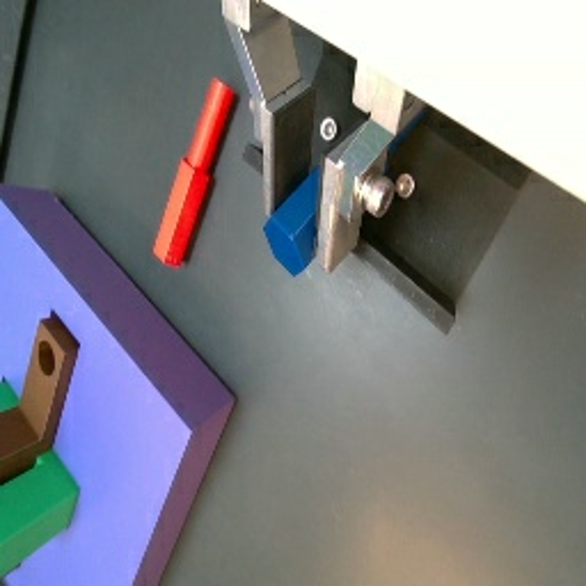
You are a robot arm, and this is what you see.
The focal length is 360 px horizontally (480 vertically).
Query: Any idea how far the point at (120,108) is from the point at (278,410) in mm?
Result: 219
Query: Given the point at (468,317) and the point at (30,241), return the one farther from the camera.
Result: point at (30,241)
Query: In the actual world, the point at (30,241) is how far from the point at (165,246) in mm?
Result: 104
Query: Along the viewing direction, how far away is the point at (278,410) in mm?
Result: 249
